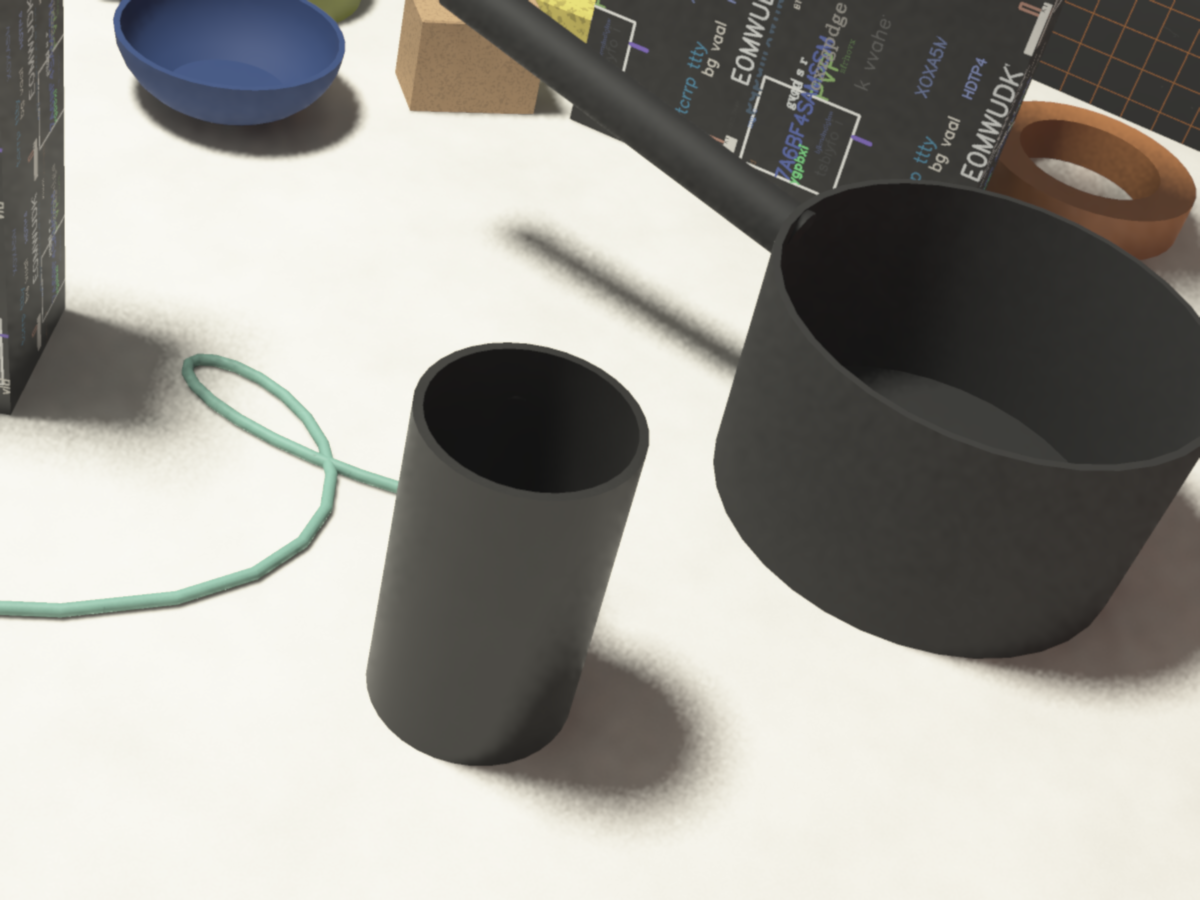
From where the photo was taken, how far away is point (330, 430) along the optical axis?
2.006 feet

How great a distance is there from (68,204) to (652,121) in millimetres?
249

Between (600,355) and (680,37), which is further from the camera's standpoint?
(680,37)

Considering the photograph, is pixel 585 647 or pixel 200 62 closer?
pixel 585 647

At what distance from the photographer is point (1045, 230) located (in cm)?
65.5

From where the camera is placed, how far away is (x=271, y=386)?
0.617 meters

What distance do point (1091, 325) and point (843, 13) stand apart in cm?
18.3

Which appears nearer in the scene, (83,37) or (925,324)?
(925,324)

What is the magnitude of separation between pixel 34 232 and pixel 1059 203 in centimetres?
49.2

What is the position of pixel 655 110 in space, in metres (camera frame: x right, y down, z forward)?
(0.021, -0.129, 0.625)

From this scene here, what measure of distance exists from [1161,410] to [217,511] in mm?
355

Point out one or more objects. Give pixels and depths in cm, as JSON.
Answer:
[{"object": "mug", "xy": [498, 552], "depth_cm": 44.9}]

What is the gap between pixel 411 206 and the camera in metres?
0.734

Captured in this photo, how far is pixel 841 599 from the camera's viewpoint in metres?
0.586

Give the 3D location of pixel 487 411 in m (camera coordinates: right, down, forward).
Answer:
(-0.034, -0.012, 0.497)

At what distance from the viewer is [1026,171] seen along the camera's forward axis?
0.828 m

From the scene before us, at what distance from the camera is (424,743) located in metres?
0.506

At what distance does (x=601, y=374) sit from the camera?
48.2cm
